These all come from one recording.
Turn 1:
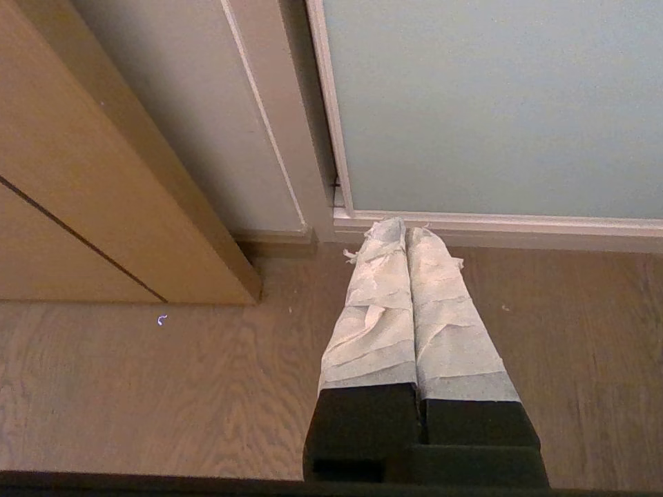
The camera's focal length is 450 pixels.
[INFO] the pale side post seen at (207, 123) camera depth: 0.514 m
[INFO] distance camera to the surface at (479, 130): 0.525 m
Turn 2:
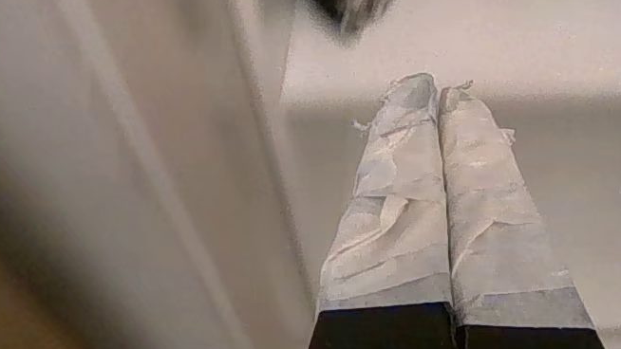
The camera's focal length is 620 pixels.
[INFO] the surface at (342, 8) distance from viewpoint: 0.536 m
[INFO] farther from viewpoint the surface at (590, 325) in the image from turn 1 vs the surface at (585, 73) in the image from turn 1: the surface at (590, 325) in the image from turn 1
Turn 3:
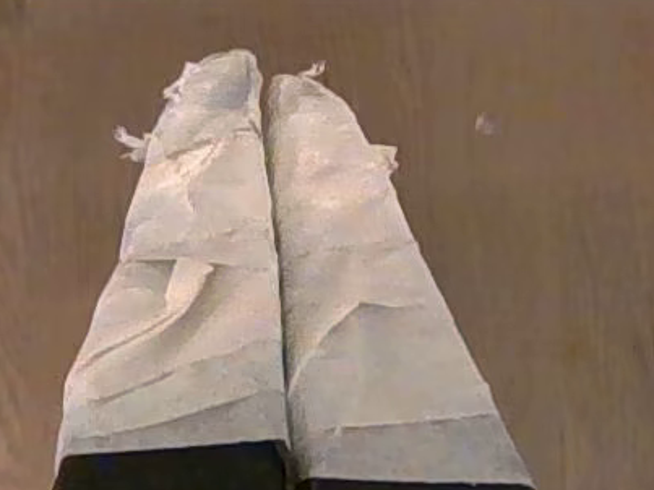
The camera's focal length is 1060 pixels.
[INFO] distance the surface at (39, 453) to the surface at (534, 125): 0.382 m
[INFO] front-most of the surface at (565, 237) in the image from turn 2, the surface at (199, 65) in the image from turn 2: the surface at (199, 65) in the image from turn 2
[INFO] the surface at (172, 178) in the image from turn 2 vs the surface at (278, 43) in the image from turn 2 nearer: the surface at (172, 178) in the image from turn 2
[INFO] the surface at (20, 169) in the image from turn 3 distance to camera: 0.677 m
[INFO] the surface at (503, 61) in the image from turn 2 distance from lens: 0.503 m
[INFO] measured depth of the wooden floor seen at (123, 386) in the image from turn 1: 0.707 m
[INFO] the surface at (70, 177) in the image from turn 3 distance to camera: 0.680 m
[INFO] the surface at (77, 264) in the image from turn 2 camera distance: 0.509 m
